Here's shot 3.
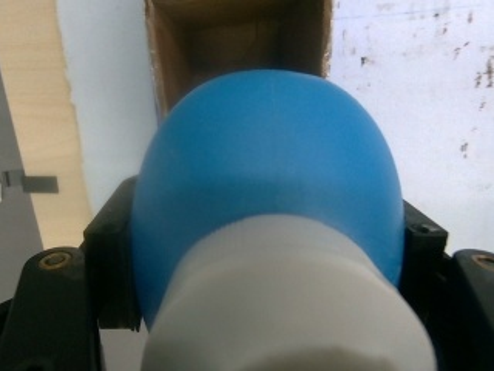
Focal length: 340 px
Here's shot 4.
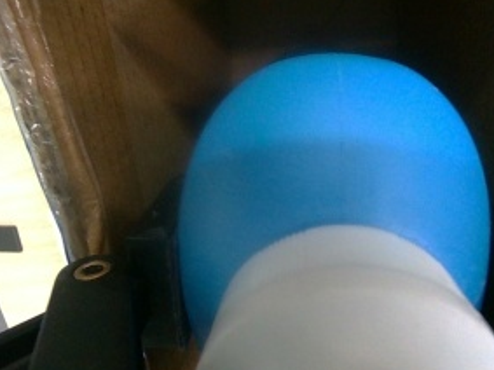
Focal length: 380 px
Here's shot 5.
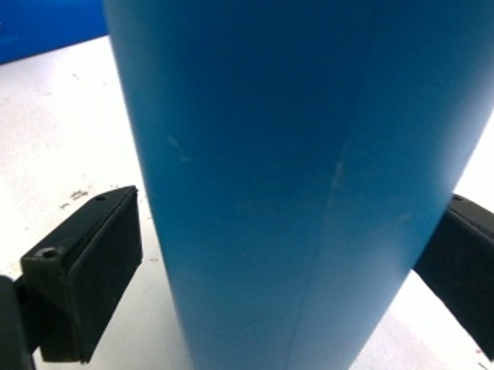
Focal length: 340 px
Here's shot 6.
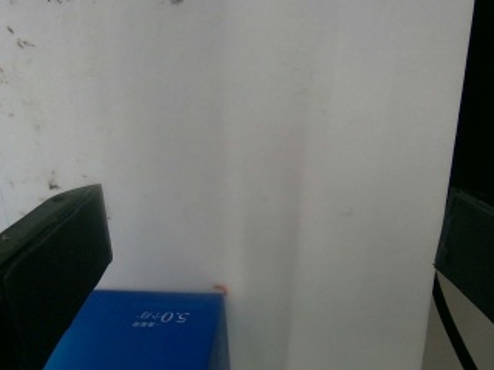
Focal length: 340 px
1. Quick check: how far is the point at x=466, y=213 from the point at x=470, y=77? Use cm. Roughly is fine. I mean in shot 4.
6
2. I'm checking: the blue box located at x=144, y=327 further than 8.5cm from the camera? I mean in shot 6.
Yes.
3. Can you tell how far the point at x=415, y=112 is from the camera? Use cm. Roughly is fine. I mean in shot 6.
20
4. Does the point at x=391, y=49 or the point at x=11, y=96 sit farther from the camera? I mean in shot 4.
point at x=391, y=49
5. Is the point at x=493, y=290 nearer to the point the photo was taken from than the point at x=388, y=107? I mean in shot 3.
Yes.
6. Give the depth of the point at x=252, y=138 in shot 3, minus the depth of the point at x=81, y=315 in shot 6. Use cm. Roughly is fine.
-14
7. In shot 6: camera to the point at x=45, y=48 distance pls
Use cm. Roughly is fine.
20
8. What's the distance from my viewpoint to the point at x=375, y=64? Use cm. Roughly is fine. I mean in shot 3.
35
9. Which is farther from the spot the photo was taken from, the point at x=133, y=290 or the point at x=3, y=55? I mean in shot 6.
point at x=133, y=290
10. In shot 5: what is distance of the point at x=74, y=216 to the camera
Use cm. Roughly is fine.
8
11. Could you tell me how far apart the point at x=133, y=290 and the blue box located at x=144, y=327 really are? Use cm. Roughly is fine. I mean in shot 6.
5
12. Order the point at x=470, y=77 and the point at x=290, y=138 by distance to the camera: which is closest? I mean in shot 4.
point at x=290, y=138
